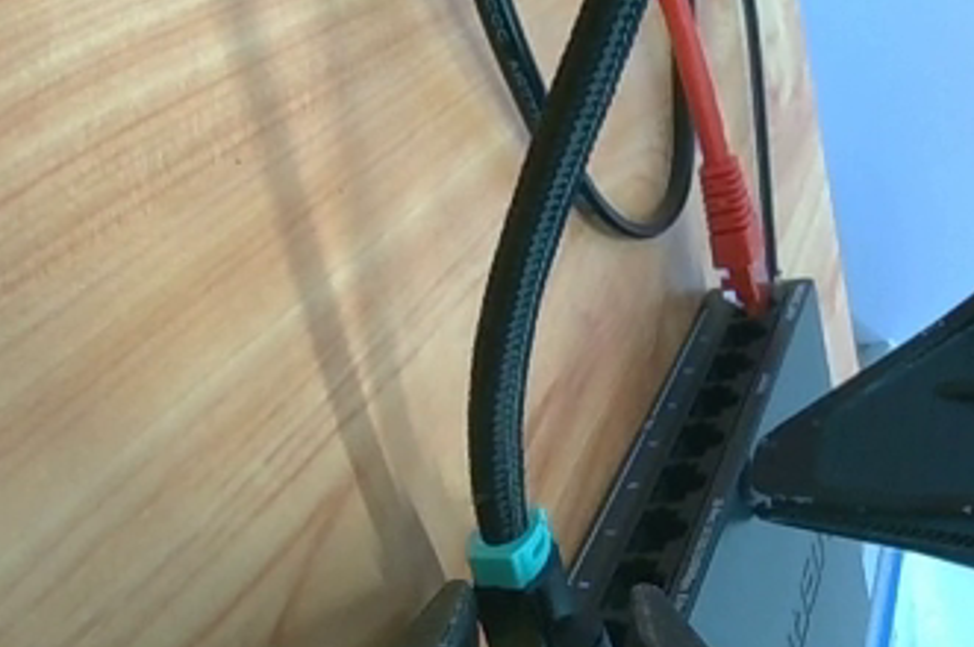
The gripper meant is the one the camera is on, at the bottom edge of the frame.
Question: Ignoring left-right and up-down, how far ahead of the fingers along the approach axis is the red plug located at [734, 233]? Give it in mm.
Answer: 123 millimetres or so.

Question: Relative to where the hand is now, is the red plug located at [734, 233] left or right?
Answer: The answer is right.

